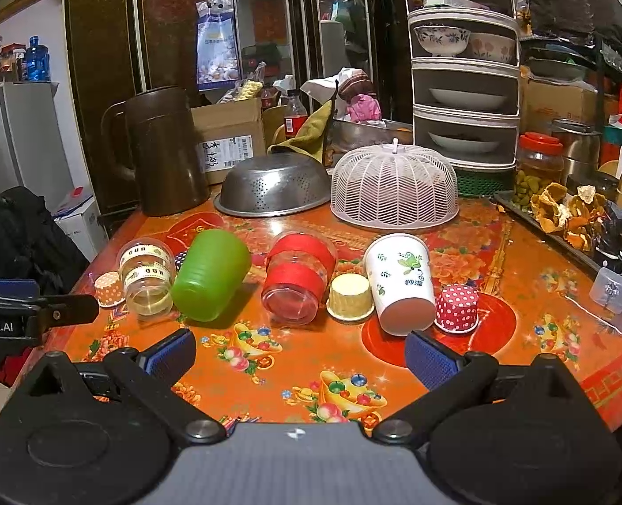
Tell me the distance from the viewpoint to the cluttered tray seen at [570, 220].
=> Approximately 35.7 centimeters.
What's the depth of the white paper cup seen at [402, 282] in this frame?
=> The white paper cup seen at [402, 282] sits about 26.0 centimeters away.
dist pixel [571, 369] to the green plastic cup seen at [210, 275]?
=> Around 34.8 centimeters, point to point.
What depth does the camera see pixel [190, 118] at?
=> Maybe 57.5 centimeters.
How far away from the viewer does the green plastic cup seen at [210, 275] sit?
=> Roughly 29.6 centimeters.
